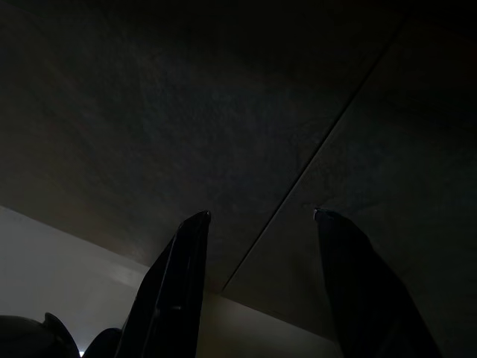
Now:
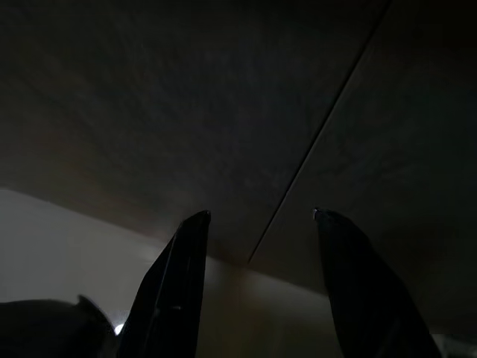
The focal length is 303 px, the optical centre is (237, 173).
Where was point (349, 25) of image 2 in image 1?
[335, 85]
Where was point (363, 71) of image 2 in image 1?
[345, 121]
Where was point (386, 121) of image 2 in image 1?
[362, 163]
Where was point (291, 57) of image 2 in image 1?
[286, 103]
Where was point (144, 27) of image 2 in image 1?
[161, 65]
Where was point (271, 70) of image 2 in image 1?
[268, 112]
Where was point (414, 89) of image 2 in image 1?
[386, 139]
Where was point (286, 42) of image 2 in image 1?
[283, 91]
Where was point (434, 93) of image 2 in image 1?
[401, 145]
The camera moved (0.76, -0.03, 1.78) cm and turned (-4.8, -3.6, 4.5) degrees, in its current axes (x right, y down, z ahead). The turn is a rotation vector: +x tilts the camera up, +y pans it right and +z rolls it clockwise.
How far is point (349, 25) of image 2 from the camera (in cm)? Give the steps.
In image 1: (335, 85)
Lens distortion: small
Without the rotation = (335, 85) rotated by (4.8, 3.6, -4.5) degrees = (351, 46)
Shift in y = 46 − 25 = 21 px
Pixels from centre = 46 − 173 = -127 px
Depth = (focal length × move down − pixels from centre × move ahead) ÷ shift = (303 × (-0.03) − (-127) × 1.78) ÷ 21 = (-9.09 − (-226.06)) ÷ 21 = 216.97 ÷ 21 = 10.3 cm
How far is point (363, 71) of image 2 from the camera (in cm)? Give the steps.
In image 1: (345, 121)
Lens distortion: small
Without the rotation = (345, 121) rotated by (4.8, 3.6, -4.5) degrees = (364, 83)
Shift in y = 83 − 71 = 12 px
Pixels from centre = 83 − 173 = -90 px
Depth = (focal length × move down − pixels from centre × move ahead) ÷ shift = (303 × (-0.03) − (-90) × 1.78) ÷ 12 = (-9.09 − (-160.2)) ÷ 12 = 151.11 ÷ 12 = 12.6 cm
